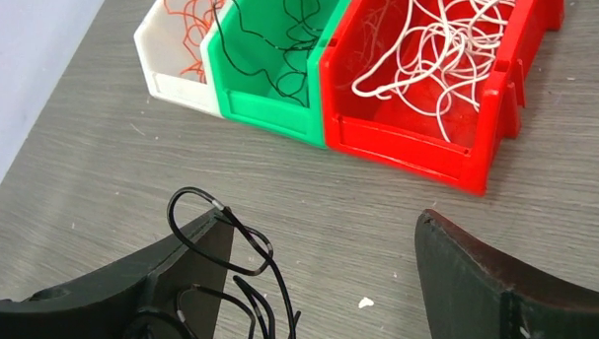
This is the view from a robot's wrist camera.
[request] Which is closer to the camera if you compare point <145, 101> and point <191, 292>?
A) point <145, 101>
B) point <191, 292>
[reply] B
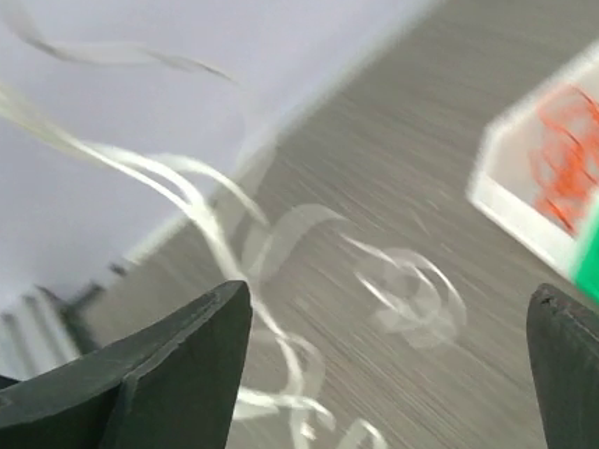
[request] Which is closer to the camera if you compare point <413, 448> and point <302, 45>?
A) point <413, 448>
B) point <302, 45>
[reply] A
